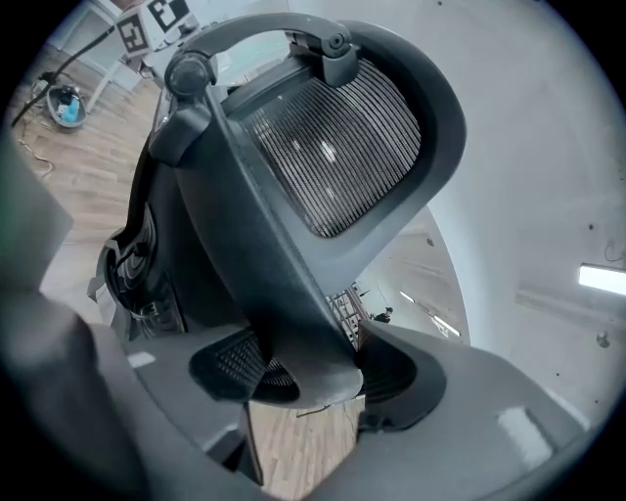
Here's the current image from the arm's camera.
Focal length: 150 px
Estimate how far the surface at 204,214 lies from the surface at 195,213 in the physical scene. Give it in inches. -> 0.3in
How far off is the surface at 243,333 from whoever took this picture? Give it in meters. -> 0.081m
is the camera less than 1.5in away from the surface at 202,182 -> Nope
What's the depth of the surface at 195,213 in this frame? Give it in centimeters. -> 7.9cm
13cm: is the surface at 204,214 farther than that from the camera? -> Nope
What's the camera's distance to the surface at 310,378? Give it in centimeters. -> 9.4cm
